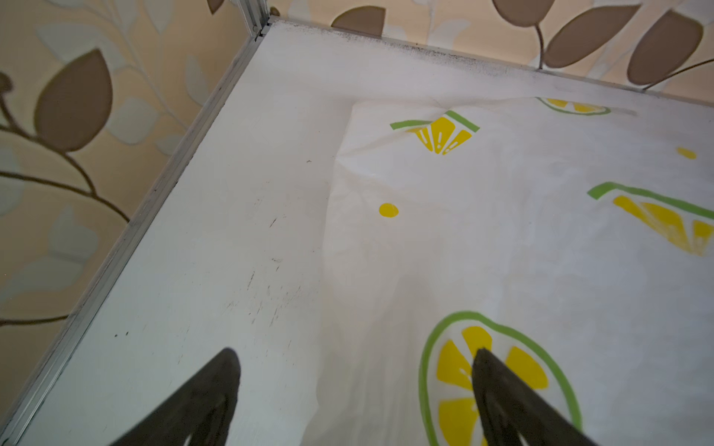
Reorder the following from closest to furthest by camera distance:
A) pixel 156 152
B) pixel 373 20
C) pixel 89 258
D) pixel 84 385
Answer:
pixel 84 385, pixel 89 258, pixel 156 152, pixel 373 20

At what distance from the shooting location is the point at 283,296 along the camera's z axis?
27.6 cm

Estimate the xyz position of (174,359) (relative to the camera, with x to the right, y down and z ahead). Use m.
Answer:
(-0.187, 0.132, 0.255)

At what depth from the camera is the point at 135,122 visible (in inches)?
13.03

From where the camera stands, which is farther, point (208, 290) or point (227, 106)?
point (227, 106)

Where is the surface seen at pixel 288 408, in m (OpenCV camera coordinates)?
(-0.065, 0.167, 0.239)

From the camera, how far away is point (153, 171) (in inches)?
14.66

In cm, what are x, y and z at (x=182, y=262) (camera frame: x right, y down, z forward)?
(-20.3, 4.4, 29.1)

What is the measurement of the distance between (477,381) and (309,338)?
20.3cm

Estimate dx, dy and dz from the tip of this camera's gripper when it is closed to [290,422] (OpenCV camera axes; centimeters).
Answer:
(-6.1, 12.5, 14.1)

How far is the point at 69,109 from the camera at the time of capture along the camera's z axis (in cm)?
26.5

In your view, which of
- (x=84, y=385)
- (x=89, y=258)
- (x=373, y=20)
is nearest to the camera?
(x=84, y=385)

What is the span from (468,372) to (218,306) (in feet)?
0.850

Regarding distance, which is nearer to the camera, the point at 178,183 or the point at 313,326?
the point at 313,326

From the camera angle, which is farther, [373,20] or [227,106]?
[373,20]

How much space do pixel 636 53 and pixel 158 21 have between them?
0.675m

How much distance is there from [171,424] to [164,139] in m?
0.433

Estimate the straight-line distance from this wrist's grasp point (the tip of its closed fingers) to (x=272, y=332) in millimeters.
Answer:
199

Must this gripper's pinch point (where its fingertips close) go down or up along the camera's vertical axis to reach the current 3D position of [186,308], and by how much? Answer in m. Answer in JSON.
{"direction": "down", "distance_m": 0.037}

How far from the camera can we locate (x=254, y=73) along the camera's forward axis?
39.9cm

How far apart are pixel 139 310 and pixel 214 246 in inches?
3.83

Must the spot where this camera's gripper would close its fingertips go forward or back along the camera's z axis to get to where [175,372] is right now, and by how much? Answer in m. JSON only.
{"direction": "forward", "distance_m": 0.157}

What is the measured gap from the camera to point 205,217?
311 mm

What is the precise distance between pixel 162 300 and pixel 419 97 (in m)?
0.417

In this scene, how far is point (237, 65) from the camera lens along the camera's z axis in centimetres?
44.7

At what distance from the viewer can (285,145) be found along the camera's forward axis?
0.348 metres

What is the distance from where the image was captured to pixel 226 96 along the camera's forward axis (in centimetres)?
38.8
